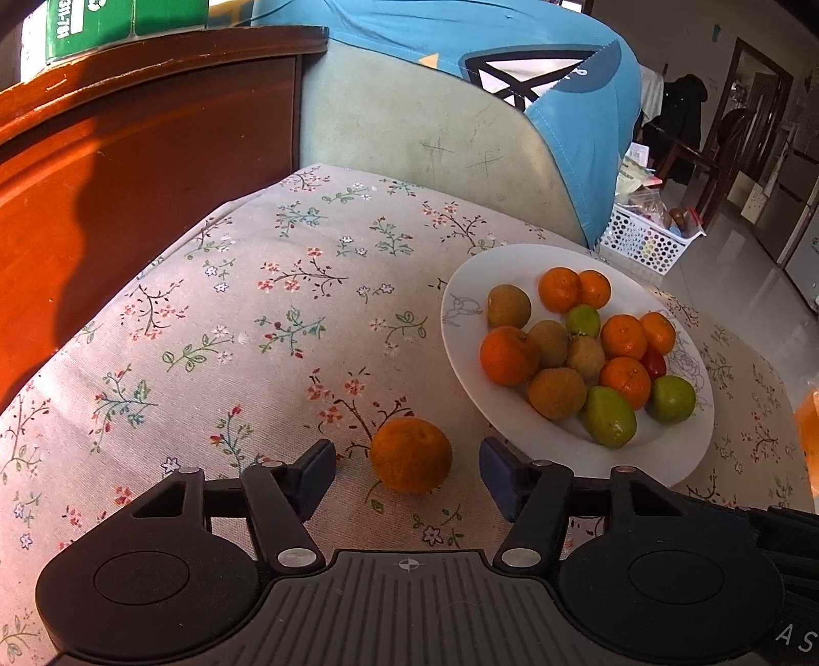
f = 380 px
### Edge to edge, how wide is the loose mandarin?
Close to 3.4 centimeters.

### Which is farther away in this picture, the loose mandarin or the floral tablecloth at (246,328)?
The floral tablecloth is further away.

